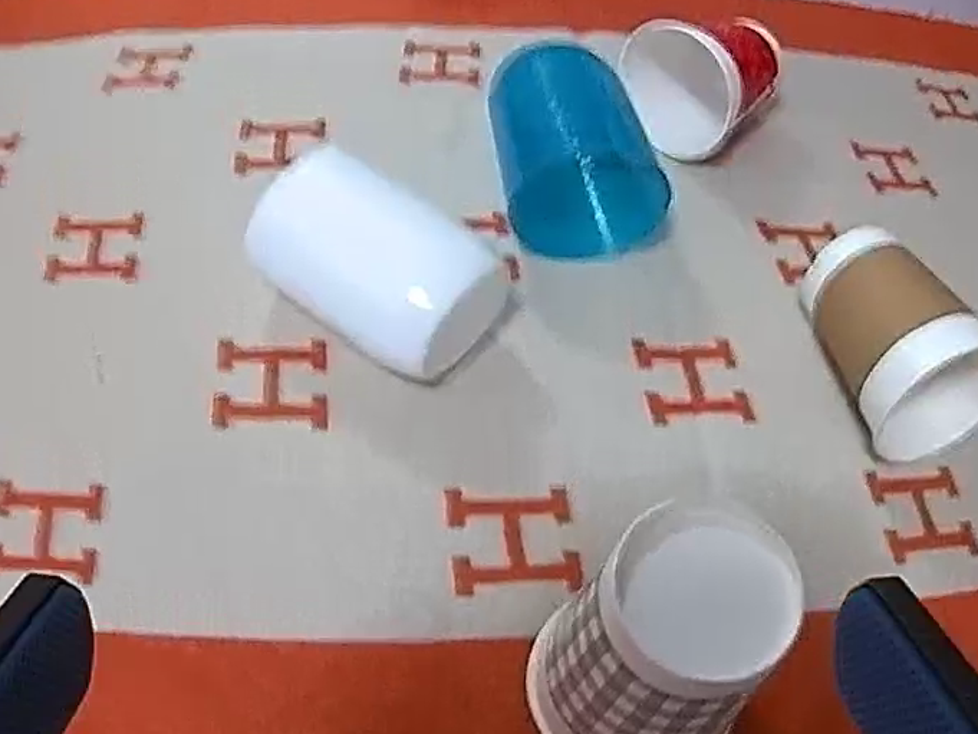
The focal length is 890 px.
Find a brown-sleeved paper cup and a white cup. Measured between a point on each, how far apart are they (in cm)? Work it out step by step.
Brown-sleeved paper cup: at (904, 339), depth ≈ 30.9 cm
White cup: at (379, 267), depth ≈ 32.6 cm
Gap in the image plane ≈ 20.2 cm
Depth gap = 32.6 - 30.9 = 1.7 cm
Total distance = √(gap in the image plane² + depth gap²) = √(20.2² + 1.7²) = 20.3 cm
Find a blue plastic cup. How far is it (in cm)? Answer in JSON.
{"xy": [580, 152], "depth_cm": 36.4}
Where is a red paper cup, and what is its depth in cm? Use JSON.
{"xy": [702, 81], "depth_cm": 42.8}
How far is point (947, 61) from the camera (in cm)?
55.8
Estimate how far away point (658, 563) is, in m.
0.220
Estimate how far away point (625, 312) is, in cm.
38.3
